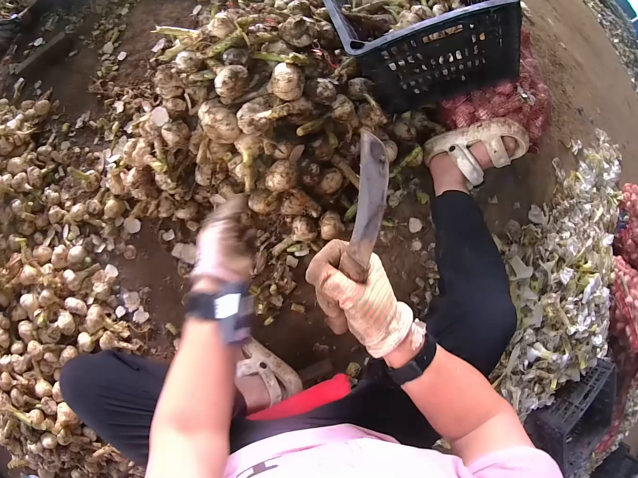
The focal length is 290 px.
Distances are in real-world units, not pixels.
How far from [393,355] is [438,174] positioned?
42.0 cm

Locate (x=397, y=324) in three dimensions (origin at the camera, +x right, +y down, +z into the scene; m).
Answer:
(0.078, 0.083, 0.271)

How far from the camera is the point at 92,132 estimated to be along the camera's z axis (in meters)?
0.57

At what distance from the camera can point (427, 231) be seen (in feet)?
2.12

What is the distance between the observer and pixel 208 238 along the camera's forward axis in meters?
0.35

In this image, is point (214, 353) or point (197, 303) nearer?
point (214, 353)

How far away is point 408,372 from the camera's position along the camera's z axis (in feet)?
0.92

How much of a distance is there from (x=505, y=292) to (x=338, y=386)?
321 mm

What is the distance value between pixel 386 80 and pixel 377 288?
366 mm

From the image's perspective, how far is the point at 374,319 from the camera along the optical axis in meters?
0.26

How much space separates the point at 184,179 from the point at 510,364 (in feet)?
3.11

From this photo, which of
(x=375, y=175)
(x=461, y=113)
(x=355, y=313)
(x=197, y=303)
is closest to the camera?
(x=375, y=175)

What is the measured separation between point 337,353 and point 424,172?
470 mm

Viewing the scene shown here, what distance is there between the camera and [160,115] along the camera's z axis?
42.5 cm

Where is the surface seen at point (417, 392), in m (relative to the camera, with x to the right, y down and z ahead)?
(0.116, 0.171, 0.284)

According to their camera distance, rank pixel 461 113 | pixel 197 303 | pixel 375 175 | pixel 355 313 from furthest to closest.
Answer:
pixel 461 113 > pixel 197 303 > pixel 355 313 > pixel 375 175

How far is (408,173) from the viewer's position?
644mm

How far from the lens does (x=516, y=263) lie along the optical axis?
2.016 ft

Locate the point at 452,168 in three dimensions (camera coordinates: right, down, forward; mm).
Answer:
(274, -141, 538)

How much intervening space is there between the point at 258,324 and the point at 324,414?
27.9cm

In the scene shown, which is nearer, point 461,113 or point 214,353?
point 214,353

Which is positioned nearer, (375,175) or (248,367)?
(375,175)

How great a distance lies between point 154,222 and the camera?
581 millimetres
